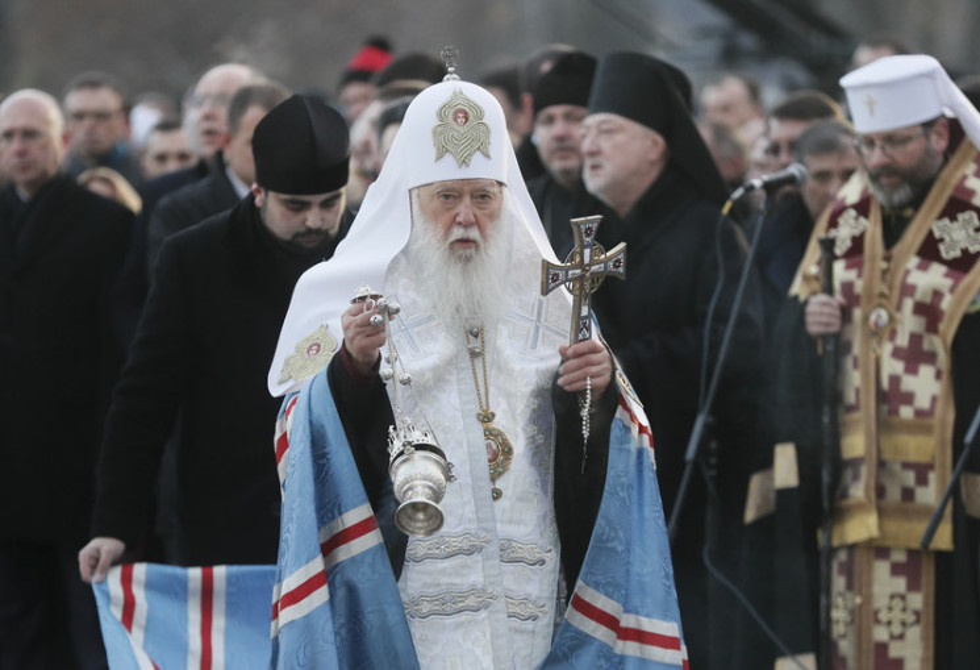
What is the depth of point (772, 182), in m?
14.820
